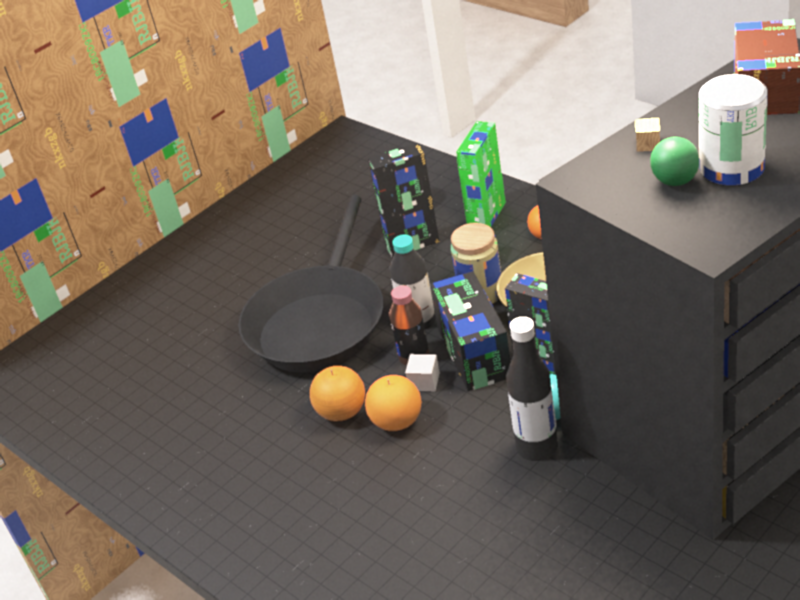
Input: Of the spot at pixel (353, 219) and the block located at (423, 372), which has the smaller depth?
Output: Depth-wise, of the spot at pixel (353, 219) and the block located at (423, 372), the nearer is the block located at (423, 372).
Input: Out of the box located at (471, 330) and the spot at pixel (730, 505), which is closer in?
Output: Of the box located at (471, 330) and the spot at pixel (730, 505), the shallower in depth is the spot at pixel (730, 505).
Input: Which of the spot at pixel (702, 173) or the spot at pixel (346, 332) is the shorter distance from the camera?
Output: Of the two, the spot at pixel (702, 173) and the spot at pixel (346, 332), the one nearest the camera is the spot at pixel (702, 173).
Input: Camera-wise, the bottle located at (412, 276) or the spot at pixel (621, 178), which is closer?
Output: Between the bottle located at (412, 276) and the spot at pixel (621, 178), the one closer to the camera is the spot at pixel (621, 178).
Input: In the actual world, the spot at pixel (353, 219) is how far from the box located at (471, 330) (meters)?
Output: The distance separating the spot at pixel (353, 219) and the box located at (471, 330) is roughly 0.42 m.
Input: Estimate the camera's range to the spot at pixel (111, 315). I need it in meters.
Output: From the lens, the spot at pixel (111, 315) is about 2.17 m away.
